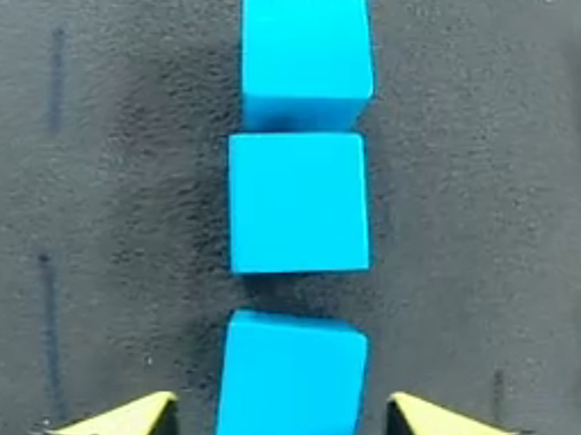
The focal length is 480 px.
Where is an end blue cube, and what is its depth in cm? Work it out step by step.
Pixel: (293, 383)
Edge pixels: (219, 382), (363, 396)
Apparent size = sqrt((363 - 219)^2 + (396 - 382)^2) = 145 px
Physical size: about 3.1 cm
Distance from the camera = focal length * physical size / apparent size = 480 * 3.1 / 145 = 10.3 cm
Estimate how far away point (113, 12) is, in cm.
13.6
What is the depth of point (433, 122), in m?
0.138
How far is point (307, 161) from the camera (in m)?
0.104
